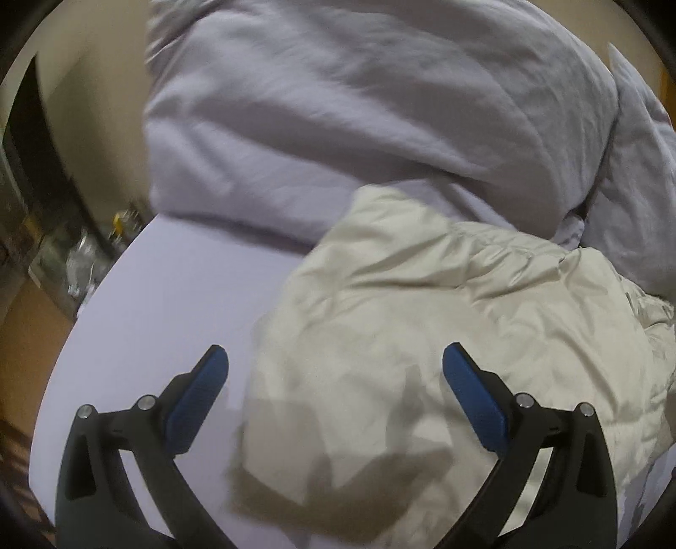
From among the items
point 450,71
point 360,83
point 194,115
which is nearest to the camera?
point 450,71

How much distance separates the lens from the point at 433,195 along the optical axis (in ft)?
0.67

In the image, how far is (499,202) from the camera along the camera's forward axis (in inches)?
7.54

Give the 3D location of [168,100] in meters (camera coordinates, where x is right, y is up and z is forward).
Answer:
(-0.170, 0.176, 0.176)

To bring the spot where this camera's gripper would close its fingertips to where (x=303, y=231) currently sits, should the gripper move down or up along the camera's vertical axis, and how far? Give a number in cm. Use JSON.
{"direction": "up", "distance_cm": 7.3}

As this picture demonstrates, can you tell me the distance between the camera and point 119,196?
22.31 inches

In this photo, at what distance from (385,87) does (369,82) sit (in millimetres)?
13

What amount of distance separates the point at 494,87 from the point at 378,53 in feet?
0.30

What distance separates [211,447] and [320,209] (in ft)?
0.72

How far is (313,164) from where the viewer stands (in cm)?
20.6

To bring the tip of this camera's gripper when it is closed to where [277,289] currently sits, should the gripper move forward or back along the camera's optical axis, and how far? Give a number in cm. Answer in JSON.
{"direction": "forward", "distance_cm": 11.8}

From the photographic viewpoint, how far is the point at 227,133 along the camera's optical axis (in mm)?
193

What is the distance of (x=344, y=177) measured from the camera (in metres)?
0.21

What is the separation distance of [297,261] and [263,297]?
5.5cm

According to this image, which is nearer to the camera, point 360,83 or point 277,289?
point 360,83

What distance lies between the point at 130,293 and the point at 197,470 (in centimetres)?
22.4

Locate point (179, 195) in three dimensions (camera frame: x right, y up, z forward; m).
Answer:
(-0.174, 0.088, 0.240)

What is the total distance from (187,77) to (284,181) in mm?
153

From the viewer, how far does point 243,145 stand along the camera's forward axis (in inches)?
7.83

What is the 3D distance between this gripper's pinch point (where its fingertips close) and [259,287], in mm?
144

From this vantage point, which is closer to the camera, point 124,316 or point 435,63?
point 435,63

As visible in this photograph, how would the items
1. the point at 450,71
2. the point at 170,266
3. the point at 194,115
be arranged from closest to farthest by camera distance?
1. the point at 450,71
2. the point at 194,115
3. the point at 170,266

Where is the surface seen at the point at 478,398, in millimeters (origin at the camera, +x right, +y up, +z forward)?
(52, -45, 77)

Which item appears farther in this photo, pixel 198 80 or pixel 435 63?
pixel 198 80

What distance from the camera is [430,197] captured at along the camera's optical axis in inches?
8.05

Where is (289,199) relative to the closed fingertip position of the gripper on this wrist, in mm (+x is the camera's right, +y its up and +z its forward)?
(-41, 100, 84)

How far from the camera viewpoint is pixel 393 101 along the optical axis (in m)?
0.16
